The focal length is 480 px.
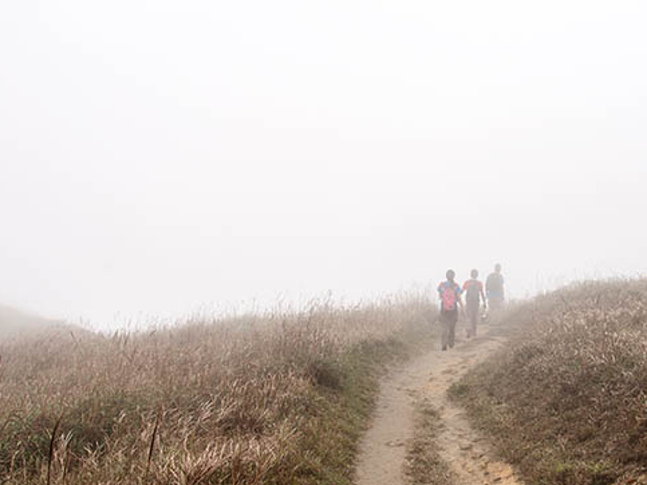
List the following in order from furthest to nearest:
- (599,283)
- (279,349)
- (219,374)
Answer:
1. (599,283)
2. (279,349)
3. (219,374)

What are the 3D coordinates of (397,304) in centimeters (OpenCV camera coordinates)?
(371, 318, 2283)

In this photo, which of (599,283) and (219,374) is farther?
(599,283)

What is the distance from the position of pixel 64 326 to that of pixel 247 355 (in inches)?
757

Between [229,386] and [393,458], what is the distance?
3079mm

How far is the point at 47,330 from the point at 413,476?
20222 millimetres

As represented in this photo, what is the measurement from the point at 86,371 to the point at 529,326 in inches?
468

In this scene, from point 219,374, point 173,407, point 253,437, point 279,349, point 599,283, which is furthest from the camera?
point 599,283

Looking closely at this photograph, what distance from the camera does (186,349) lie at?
39.6 feet

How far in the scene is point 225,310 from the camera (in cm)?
2063

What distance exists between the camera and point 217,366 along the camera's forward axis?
9.68 metres

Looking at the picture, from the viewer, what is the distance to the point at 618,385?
6204 millimetres

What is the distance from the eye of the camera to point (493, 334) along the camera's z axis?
18224mm

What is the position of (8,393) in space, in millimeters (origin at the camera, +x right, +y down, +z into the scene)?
(-5325, 2734, 9100)

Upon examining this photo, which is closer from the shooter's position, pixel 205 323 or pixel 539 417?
pixel 539 417

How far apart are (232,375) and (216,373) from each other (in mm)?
302

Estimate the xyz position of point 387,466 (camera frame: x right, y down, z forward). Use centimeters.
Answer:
(102, 355, 703)

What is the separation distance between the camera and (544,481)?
542cm

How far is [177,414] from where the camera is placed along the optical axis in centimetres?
732

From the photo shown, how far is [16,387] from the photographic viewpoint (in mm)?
9396

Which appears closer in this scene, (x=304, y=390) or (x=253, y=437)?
(x=253, y=437)

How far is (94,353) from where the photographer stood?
12.6 metres

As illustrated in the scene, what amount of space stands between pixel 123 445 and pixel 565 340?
8.23 metres
